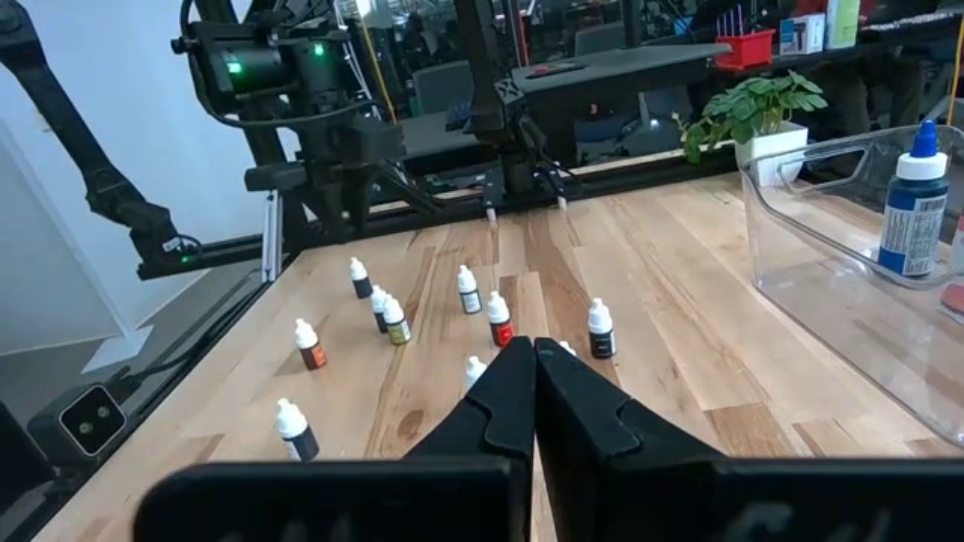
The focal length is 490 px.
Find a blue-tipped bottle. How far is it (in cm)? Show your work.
Pixel: (919, 185)
Opposite edges: (902, 274), (931, 121)
Size in pixels = sqrt((931 - 902)^2 + (274 - 121)^2) = 156 px
Physical size ≈ 11.7 cm
Depth = focal length * physical size / size in pixels = 490 * 11.7 / 156 = 36.8 cm
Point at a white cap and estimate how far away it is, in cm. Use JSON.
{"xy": [306, 337], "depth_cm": 43.8}
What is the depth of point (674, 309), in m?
0.425
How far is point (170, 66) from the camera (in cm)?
267.5
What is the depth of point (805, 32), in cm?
200.4
